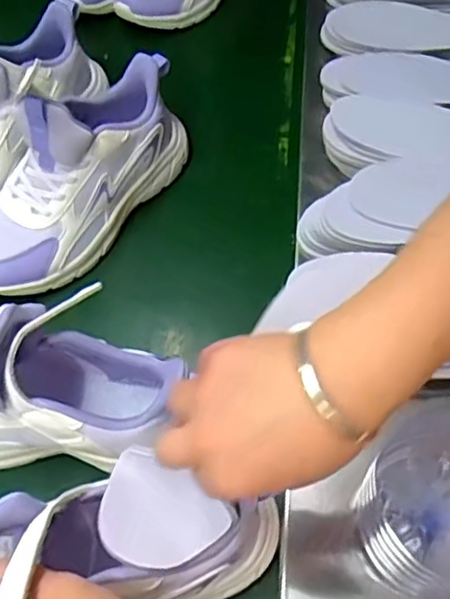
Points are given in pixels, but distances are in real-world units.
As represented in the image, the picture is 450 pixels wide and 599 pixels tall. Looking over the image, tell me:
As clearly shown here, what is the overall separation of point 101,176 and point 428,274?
35.7cm

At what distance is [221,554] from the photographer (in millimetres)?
378

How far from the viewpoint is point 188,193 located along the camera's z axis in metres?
0.632

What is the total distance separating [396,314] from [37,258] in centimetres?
36.5

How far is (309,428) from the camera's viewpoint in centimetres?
26.7

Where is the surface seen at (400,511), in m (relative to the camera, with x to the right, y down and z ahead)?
(0.120, 0.144, 0.427)

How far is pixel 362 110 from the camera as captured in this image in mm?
571

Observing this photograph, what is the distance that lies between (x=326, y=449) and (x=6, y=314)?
230 mm

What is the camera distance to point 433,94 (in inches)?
23.32

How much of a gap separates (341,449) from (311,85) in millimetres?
501

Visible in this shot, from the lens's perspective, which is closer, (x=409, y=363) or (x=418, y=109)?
(x=409, y=363)

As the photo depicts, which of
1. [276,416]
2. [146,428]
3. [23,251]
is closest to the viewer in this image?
[276,416]

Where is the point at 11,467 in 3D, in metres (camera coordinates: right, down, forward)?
(-0.163, 0.128, 0.485)

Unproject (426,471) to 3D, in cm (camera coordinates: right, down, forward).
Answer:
(14.2, 12.1, 43.7)

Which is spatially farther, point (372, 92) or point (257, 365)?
point (372, 92)

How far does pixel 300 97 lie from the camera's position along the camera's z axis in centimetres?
67.0

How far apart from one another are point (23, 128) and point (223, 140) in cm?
23.5

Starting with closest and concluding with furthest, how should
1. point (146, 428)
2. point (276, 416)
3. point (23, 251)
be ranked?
point (276, 416) → point (146, 428) → point (23, 251)

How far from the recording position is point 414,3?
2.229ft

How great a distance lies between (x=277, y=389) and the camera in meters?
0.269

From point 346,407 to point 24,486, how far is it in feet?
1.011

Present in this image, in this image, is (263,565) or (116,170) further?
(116,170)

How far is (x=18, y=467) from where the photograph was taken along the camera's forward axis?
485mm
